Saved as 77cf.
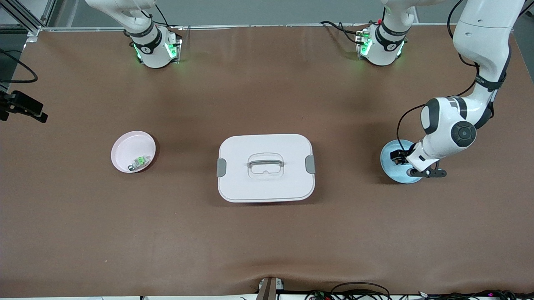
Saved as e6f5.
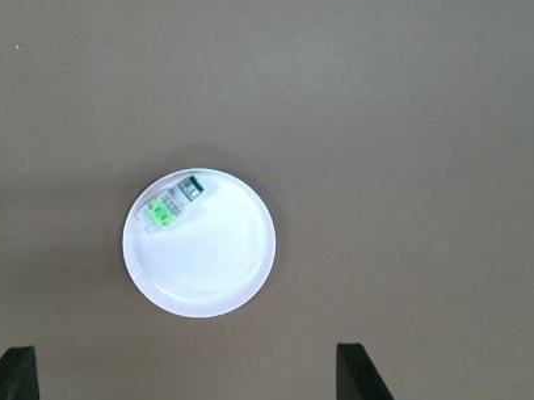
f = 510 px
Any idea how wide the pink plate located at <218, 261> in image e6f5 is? Roughly 184 mm
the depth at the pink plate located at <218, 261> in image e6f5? Roughly 628 mm
